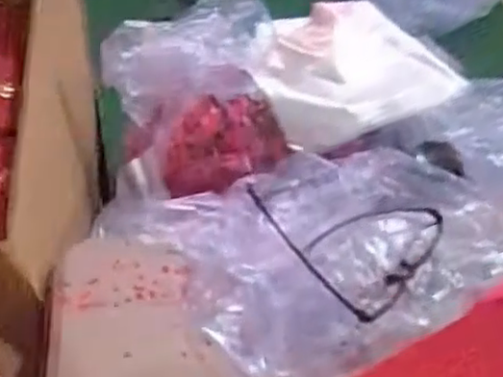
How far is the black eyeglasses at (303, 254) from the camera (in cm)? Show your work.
Edges: (246, 192), (443, 218)
Actual span: about 16.9 cm
Span in pixels = sqrt((443 - 246)^2 + (218 - 192)^2) = 199 px
Focal length: about 720 px
Depth = focal length * actual span / span in pixels = 720 * 16.9 / 199 = 61.1 cm
